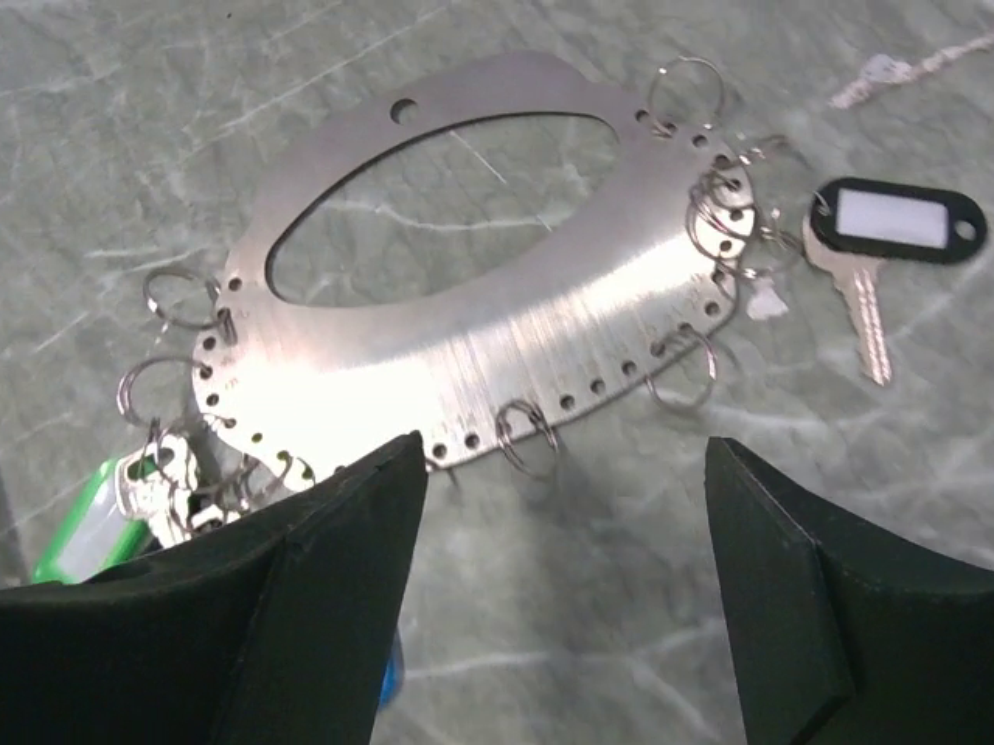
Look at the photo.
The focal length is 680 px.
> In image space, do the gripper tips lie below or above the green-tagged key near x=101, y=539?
The gripper tips appear above the green-tagged key near x=101, y=539 in the image.
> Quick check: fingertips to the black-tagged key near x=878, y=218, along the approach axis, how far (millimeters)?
Roughly 74 millimeters ahead of the tips.
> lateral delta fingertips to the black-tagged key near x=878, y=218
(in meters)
Probably 0.086 meters to the right.
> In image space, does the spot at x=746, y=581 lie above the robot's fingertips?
No.
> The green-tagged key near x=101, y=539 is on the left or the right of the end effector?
I'd say left.
